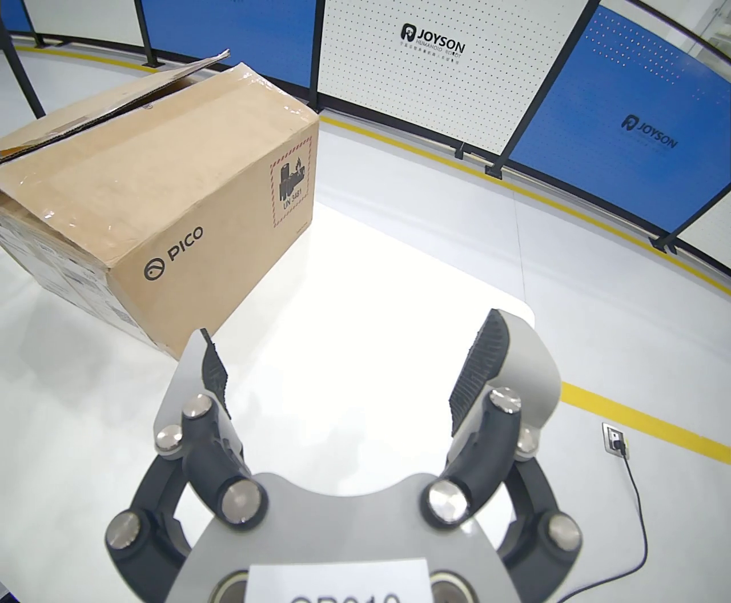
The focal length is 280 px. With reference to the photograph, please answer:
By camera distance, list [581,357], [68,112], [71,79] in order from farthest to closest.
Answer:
[71,79]
[581,357]
[68,112]

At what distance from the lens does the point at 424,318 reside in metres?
0.399

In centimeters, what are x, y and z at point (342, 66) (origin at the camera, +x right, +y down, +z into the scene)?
(-5.6, -172.3, 187.2)

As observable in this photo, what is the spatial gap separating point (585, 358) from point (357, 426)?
1.330 m

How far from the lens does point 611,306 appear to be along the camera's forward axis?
1390 millimetres

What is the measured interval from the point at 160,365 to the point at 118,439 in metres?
0.077

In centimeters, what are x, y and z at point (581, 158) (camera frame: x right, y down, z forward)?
(160.7, -102.8, 175.9)

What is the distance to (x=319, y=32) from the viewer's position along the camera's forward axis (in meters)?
1.718

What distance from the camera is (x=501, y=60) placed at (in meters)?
1.551

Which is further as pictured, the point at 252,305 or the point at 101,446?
the point at 252,305

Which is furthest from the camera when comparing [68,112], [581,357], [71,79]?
[71,79]

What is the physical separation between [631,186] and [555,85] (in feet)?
2.982

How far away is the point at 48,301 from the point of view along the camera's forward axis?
325mm

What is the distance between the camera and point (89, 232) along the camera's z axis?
0.605 ft

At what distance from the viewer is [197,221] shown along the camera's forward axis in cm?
23.2

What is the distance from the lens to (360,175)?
5.453 feet

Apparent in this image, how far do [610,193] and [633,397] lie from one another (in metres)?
1.580

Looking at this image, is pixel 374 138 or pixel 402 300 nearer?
pixel 402 300

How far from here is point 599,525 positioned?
0.779 meters

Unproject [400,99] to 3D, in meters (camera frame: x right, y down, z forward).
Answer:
(0.361, -1.504, 1.913)

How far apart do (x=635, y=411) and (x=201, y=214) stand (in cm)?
162.6

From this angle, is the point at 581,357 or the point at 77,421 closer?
the point at 77,421

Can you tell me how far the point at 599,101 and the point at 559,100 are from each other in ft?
0.759
